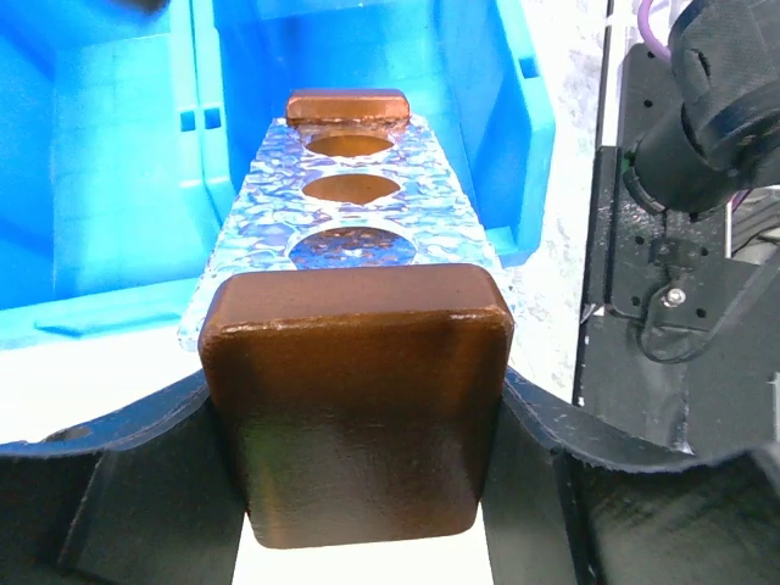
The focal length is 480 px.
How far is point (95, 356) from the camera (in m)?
0.295
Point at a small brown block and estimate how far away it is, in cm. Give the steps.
Position in the image: (356, 378)
Edge pixels: (219, 412), (499, 400)
Apparent span = √((499 − 219)² + (412 − 400)²) = 280 px
Physical span ≈ 5.6 cm
Depth = focal length × physical span / apparent span = 480 × 5.6 / 280 = 9.6 cm
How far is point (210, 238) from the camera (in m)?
0.215
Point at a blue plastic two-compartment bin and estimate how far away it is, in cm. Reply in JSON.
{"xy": [137, 116], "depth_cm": 33.2}
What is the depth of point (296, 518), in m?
0.115
